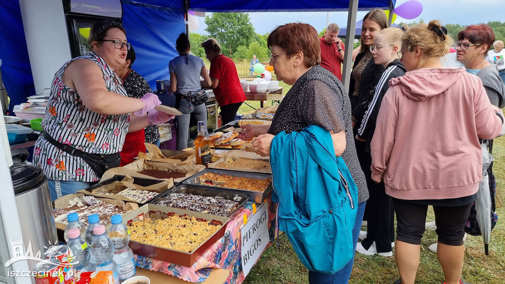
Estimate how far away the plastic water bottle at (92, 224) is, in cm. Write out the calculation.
Edges: (94, 213), (89, 245)
Real size ≈ 11.7 cm
Size in pixels = √((94 - 89)² + (245 - 213)²) = 32 px
Focal length ≈ 310 px
Distance = focal length · real size / size in pixels = 310 · 11.7 / 32 = 113.3 cm
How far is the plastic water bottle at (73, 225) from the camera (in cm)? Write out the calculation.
Edges: (68, 214), (68, 241)
Real size ≈ 9.6 cm
Size in pixels = 241 - 214 = 27 px
Distance = focal length · real size / size in pixels = 310 · 9.6 / 27 = 110.2 cm
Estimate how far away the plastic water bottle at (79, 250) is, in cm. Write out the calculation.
Edges: (72, 228), (86, 271)
Real size ≈ 14.8 cm
Size in pixels = √((86 - 72)² + (271 - 228)²) = 45 px
Distance = focal length · real size / size in pixels = 310 · 14.8 / 45 = 102.0 cm
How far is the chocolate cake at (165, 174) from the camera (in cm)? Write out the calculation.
Edges: (138, 172), (185, 175)
Real size ≈ 35.5 cm
Size in pixels = √((185 - 138)² + (175 - 172)²) = 47 px
Distance = focal length · real size / size in pixels = 310 · 35.5 / 47 = 234.1 cm
